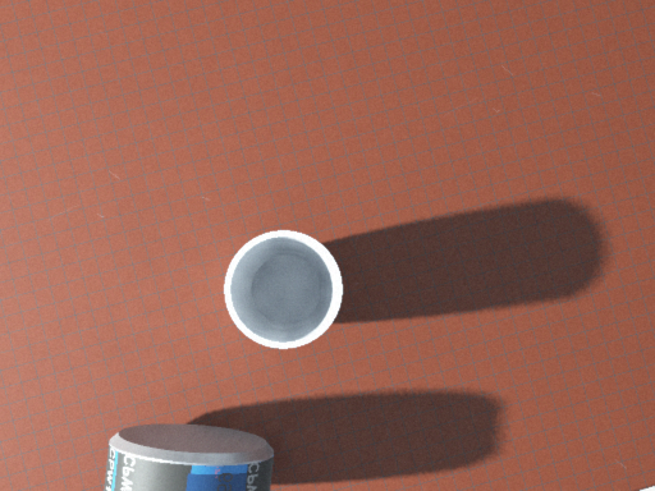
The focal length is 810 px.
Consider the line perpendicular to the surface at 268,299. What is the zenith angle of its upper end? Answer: 0 degrees
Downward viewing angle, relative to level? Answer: 86 degrees
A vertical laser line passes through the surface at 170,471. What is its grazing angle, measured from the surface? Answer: 83 degrees
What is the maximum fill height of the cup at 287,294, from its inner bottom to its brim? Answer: 7.3 centimetres
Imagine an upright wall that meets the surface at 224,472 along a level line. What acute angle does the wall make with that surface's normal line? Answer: 29 degrees
